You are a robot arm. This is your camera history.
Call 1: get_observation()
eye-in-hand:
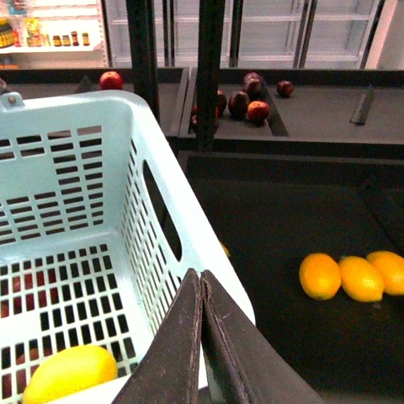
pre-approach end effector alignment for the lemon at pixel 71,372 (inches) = 3.6 to the left and 7.4 down
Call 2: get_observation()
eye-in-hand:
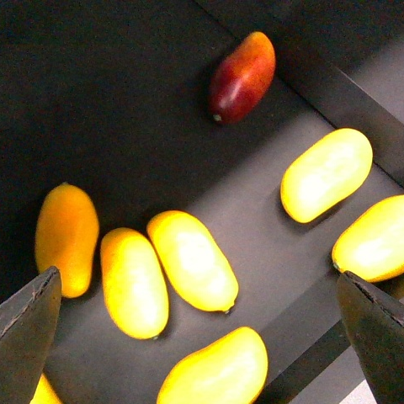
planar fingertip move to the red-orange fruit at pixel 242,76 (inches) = 2.8 to the right and 0.3 up
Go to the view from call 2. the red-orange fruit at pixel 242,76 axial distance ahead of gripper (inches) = 12.6
